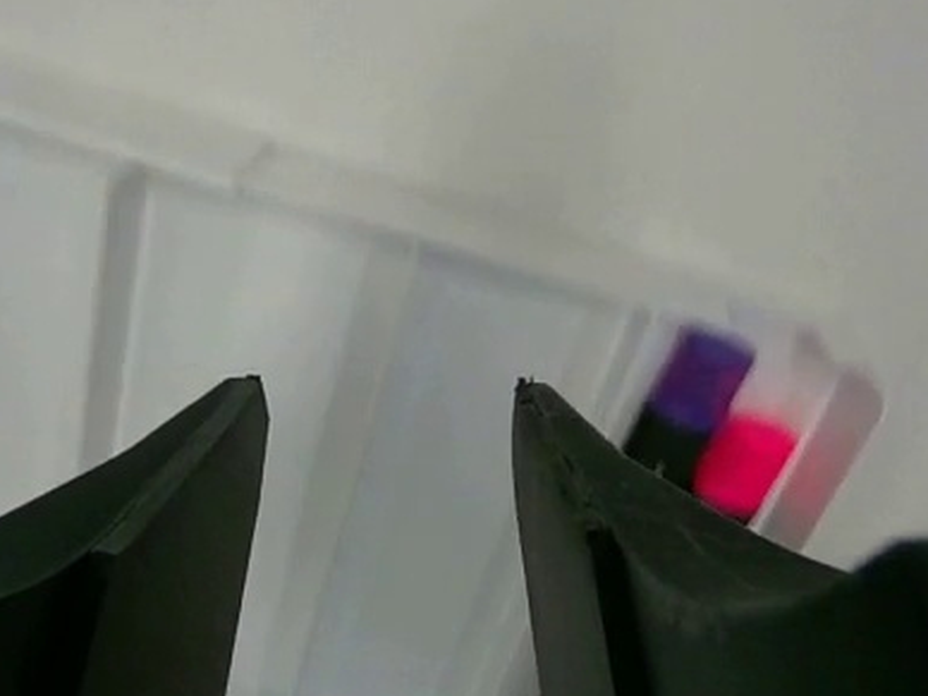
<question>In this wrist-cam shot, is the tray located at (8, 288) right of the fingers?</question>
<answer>No.</answer>
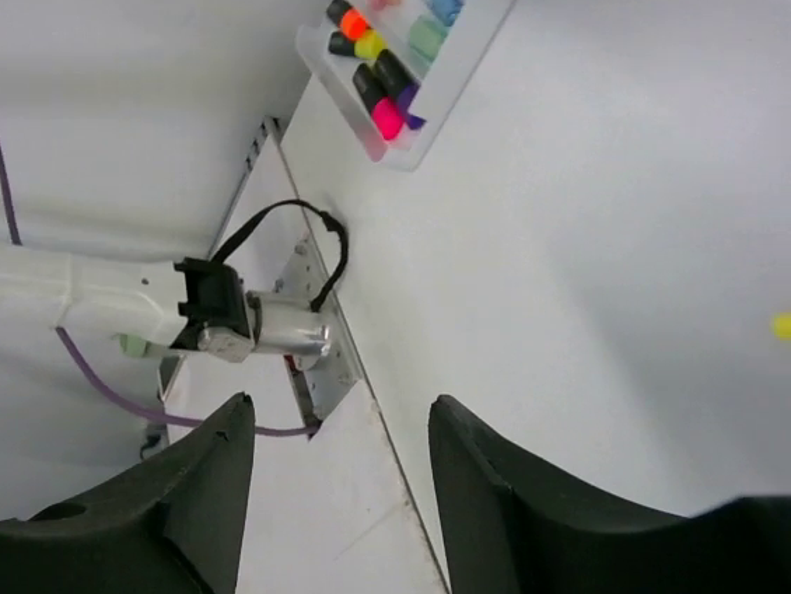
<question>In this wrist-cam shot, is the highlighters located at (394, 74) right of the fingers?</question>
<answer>Yes.</answer>
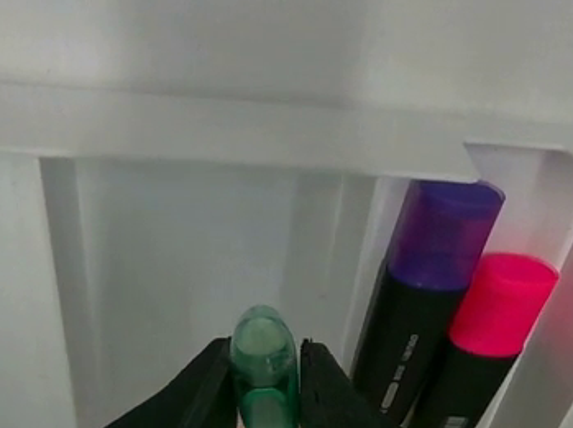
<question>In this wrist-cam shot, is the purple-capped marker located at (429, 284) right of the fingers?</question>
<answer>Yes.</answer>
